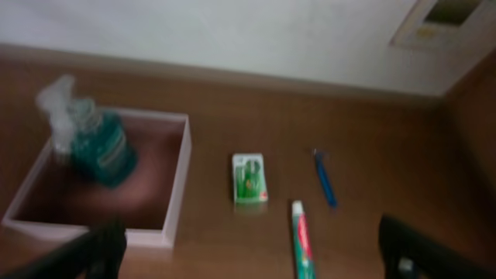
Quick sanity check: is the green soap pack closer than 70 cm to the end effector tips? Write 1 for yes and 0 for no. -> 1
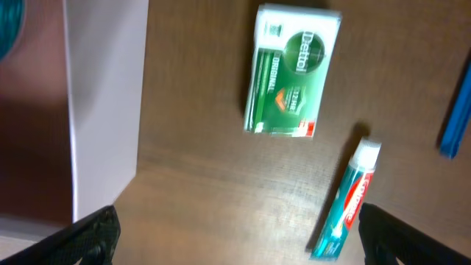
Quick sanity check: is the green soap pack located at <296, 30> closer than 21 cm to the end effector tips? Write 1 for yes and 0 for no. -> 1
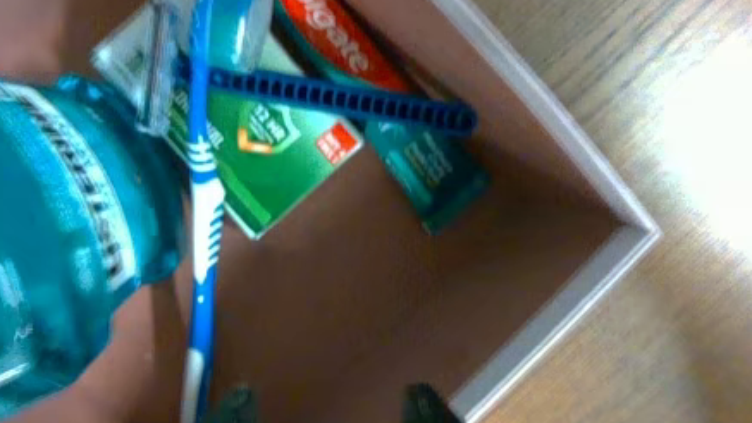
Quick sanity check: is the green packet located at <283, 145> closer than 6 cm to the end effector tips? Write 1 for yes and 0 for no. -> 0
